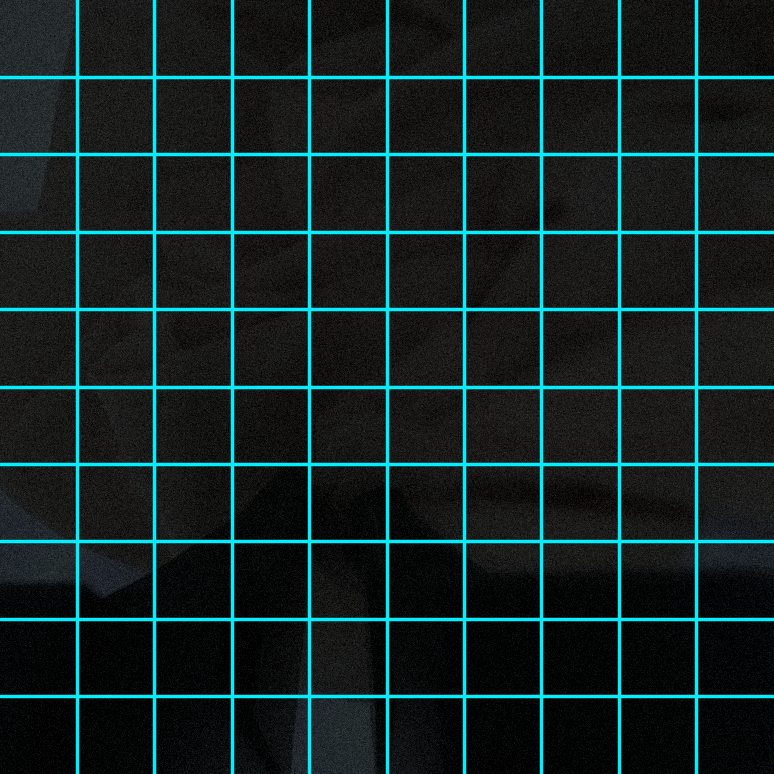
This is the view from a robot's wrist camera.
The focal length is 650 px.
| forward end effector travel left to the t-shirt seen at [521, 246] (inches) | 2 |
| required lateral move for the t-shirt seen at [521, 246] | right |
